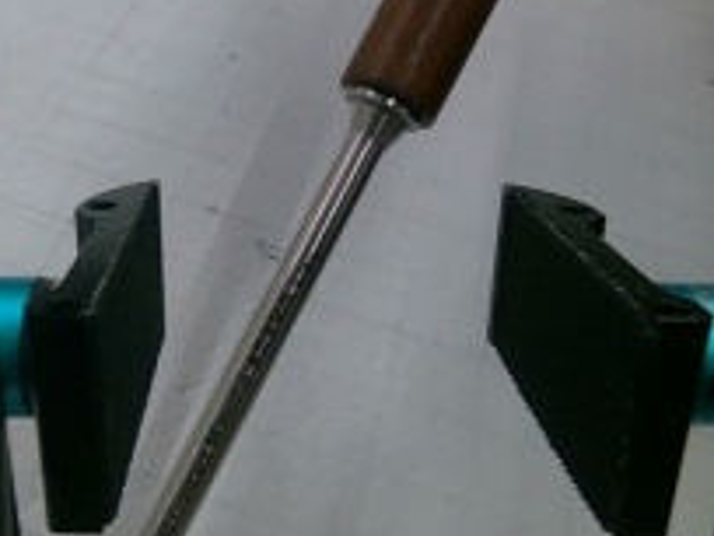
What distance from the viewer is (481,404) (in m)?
0.203

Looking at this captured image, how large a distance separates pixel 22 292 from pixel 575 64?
264 millimetres

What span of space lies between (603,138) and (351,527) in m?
0.168

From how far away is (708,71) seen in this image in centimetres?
31.4

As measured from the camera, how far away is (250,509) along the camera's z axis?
0.570 feet

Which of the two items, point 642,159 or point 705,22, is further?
point 705,22

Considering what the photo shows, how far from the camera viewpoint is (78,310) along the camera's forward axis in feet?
0.244

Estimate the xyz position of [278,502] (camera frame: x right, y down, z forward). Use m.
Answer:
(-0.019, 0.053, 0.176)

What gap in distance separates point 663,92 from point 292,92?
0.472 feet

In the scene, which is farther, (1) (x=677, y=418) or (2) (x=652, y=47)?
(2) (x=652, y=47)

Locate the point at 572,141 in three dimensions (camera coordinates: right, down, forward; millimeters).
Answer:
(73, -44, 272)

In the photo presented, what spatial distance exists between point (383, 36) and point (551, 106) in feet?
0.573

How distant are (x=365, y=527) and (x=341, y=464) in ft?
0.049

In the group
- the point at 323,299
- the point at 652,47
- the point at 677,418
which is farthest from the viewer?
the point at 652,47

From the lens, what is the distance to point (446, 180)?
24.7 cm

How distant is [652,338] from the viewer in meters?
0.075

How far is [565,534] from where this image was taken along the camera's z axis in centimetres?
18.9

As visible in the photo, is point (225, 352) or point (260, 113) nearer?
point (225, 352)

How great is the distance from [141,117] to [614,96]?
0.174 m

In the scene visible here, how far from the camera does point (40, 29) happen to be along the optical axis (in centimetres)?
24.8

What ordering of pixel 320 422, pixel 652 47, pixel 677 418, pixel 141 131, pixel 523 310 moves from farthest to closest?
1. pixel 652 47
2. pixel 141 131
3. pixel 320 422
4. pixel 523 310
5. pixel 677 418

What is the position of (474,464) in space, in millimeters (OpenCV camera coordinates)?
(27, 47, 193)

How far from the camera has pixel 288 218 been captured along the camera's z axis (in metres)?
0.224
